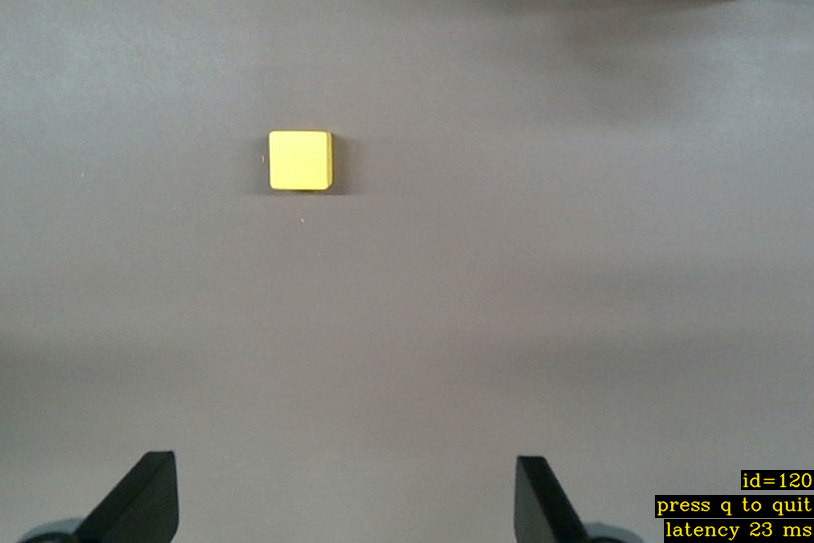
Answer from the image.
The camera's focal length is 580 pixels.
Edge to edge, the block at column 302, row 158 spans 2.2 in.
